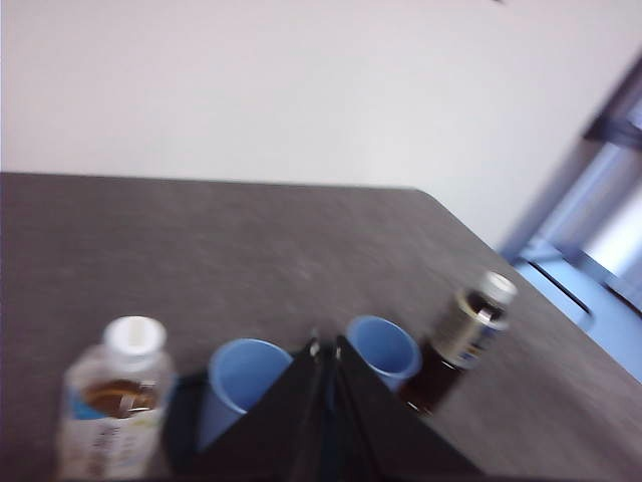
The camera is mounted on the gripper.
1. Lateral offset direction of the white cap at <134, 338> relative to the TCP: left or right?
I'd say left.
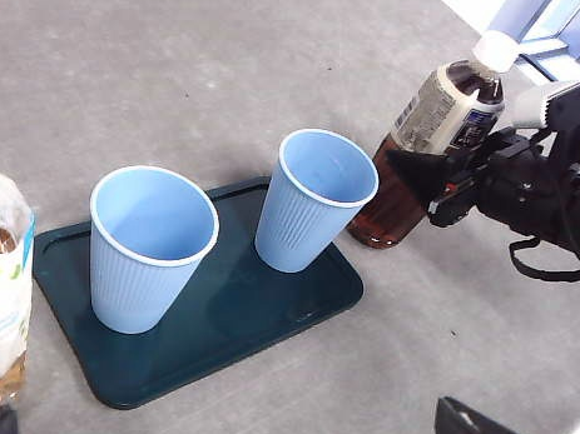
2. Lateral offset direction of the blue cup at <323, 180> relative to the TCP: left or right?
I'd say right.
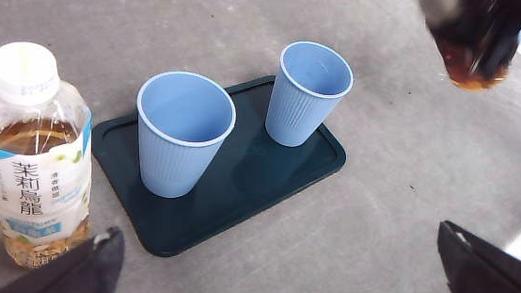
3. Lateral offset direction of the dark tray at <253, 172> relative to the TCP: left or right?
I'd say left.
